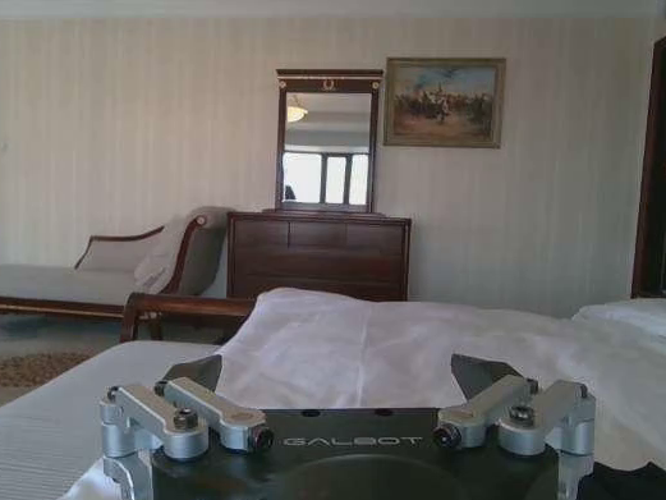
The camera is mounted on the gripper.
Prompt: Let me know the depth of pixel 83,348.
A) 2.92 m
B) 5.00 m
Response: A

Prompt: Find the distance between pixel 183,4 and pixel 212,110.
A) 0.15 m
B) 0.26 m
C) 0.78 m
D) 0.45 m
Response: C

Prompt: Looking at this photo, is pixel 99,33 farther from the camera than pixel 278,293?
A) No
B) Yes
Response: B

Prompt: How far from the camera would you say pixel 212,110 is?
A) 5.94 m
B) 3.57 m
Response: B

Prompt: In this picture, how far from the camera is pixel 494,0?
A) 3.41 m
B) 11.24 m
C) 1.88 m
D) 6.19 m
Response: A

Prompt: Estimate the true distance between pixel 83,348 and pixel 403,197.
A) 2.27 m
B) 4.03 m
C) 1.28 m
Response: A

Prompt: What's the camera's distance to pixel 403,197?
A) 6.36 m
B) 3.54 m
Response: B

